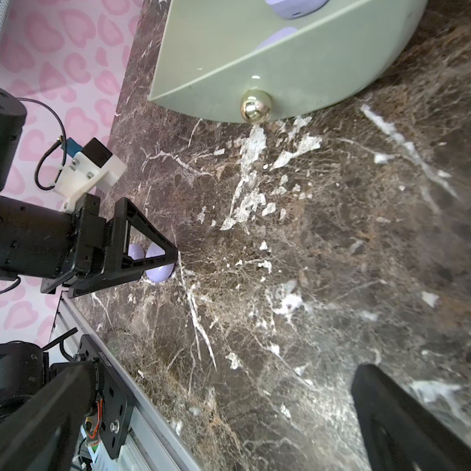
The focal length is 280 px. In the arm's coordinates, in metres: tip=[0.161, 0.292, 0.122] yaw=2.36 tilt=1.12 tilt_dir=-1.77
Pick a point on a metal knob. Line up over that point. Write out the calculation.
Metal knob: at (256, 102)
Spot straight below the gripper: (360, 368)
Gap right in the image: about -0.014 m
Gap up in the image: about 0.160 m
Image right, in the arm's axes = (cos(yaw), sin(yaw)) = (cos(2.36), sin(2.36)) = (-0.710, 0.704)
Image up, in the arm's axes = (-sin(yaw), cos(yaw)) = (-0.704, -0.710)
Move = gap right * image right + gap up * image up = -0.014 * (-0.710, 0.704) + 0.160 * (-0.704, -0.710) = (-0.103, -0.123) m
Goal = tip + move = (0.161, 0.292) + (-0.103, -0.123) = (0.058, 0.169) m
Length of the move = sqrt((-0.103)^2 + (-0.123)^2) = 0.160 m
Lined up to begin with (within 0.02 m)? 0.160 >= 0.02, so no
